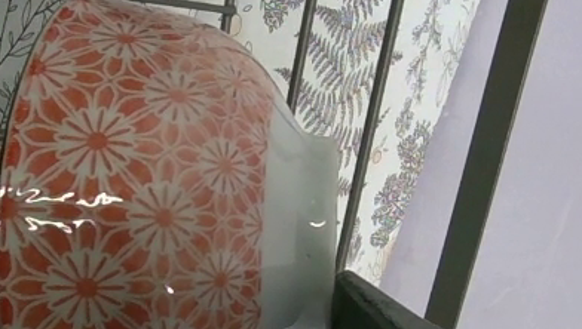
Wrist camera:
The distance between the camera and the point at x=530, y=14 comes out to seven inches.
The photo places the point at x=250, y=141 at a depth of five inches.
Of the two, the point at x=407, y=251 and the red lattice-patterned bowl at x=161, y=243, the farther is the point at x=407, y=251.
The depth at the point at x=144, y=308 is four inches.
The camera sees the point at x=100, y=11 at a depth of five inches.
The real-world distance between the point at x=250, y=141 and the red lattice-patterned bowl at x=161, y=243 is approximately one inch.
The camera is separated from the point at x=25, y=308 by four inches.
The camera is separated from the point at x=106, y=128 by four inches.
